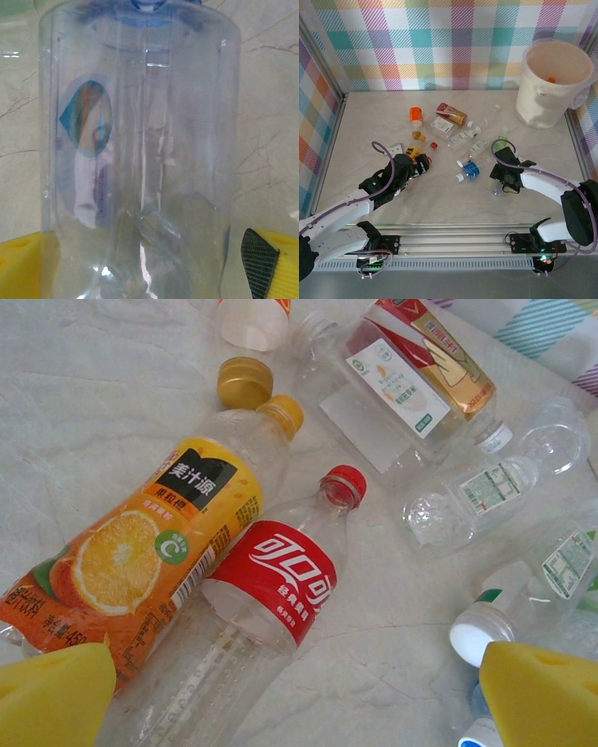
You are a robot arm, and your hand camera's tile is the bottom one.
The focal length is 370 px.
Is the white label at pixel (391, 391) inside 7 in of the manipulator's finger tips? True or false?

false

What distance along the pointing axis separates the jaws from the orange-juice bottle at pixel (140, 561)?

6.8 cm

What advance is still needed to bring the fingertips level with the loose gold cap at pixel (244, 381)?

20.0 cm

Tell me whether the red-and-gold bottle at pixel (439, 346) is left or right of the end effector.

right

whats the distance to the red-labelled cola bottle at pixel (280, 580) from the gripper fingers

8.7 cm

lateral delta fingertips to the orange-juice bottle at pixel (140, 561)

left by 6.7 cm

